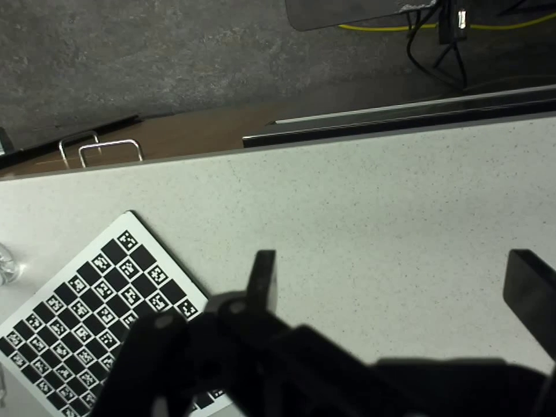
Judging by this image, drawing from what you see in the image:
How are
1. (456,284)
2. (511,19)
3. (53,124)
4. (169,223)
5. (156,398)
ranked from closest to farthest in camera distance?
(156,398) < (456,284) < (169,223) < (511,19) < (53,124)

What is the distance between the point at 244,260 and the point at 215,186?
107 mm

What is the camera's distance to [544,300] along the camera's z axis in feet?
0.418

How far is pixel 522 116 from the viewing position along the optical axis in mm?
428

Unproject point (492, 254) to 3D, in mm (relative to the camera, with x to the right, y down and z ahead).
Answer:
(246, 53, 471)

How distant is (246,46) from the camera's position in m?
1.375

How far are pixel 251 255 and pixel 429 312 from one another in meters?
0.237

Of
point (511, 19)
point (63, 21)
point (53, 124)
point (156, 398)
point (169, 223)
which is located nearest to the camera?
point (156, 398)

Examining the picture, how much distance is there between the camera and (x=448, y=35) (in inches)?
22.11

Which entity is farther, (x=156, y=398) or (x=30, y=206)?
(x=30, y=206)

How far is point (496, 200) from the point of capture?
449 mm

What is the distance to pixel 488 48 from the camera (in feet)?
3.802

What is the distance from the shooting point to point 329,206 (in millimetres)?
505

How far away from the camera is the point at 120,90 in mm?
1545

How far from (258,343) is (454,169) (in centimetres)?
40.8

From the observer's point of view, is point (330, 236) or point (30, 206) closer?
point (330, 236)

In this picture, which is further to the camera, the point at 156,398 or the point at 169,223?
the point at 169,223

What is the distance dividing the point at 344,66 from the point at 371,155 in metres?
0.935

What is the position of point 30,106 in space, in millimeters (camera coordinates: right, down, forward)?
(-925, -384, 1665)

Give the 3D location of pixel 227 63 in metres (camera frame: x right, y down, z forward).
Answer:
(-0.165, -0.476, 1.414)

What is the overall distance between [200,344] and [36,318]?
70.2 cm

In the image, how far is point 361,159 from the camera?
0.474 meters

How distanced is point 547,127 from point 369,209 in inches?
7.88
